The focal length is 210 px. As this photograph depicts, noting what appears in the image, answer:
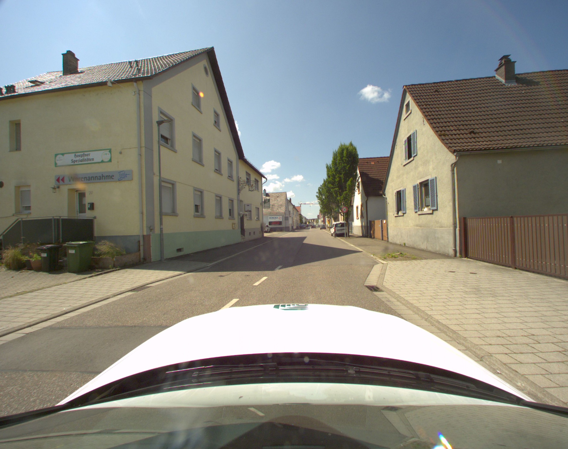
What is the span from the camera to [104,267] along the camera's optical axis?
8.10 m

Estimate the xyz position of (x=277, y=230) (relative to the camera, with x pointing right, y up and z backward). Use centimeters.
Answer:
(-232, -151, -4732)

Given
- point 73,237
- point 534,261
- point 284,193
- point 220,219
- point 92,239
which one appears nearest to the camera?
point 534,261

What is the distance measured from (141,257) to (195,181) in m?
5.61

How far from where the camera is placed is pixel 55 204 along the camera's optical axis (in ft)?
32.5

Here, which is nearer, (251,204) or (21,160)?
(21,160)

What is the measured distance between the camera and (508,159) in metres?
8.18

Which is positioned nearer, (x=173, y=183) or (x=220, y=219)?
(x=173, y=183)

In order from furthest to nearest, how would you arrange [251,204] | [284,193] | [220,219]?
[284,193], [251,204], [220,219]

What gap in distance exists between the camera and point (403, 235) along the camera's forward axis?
13406 mm

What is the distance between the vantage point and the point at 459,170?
27.5 feet

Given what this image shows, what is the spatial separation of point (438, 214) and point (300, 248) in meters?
7.65

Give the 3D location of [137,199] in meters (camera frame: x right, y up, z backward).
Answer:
(-6.54, 1.02, -9.26)

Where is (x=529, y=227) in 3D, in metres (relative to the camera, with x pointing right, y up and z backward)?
(6.61, -0.12, -5.81)

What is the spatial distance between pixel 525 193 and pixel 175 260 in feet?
48.5

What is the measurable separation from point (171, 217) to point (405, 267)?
1072 centimetres

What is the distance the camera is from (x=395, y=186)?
14.3 m

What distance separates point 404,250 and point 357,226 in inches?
607

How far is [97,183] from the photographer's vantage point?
957 cm

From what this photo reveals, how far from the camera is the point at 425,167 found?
10546mm

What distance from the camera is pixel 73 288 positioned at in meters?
5.77

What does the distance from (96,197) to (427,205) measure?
1579 cm

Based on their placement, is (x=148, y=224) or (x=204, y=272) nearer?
(x=204, y=272)
